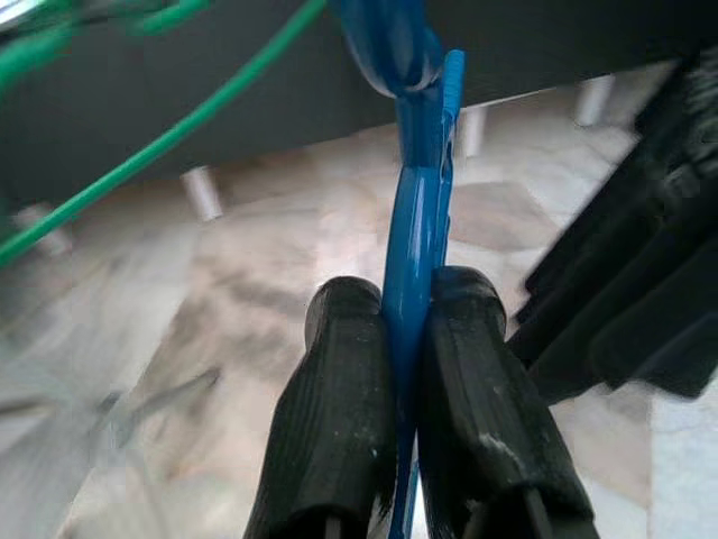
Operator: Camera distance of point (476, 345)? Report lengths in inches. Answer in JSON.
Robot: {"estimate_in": 2.7}
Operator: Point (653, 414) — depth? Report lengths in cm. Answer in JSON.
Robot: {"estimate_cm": 77.8}
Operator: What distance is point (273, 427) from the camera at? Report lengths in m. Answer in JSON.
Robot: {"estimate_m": 0.064}
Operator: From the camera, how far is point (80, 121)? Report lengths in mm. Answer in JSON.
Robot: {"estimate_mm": 841}
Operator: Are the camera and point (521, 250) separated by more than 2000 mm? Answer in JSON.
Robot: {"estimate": false}
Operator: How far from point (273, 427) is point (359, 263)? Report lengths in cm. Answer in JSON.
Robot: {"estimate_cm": 98.5}
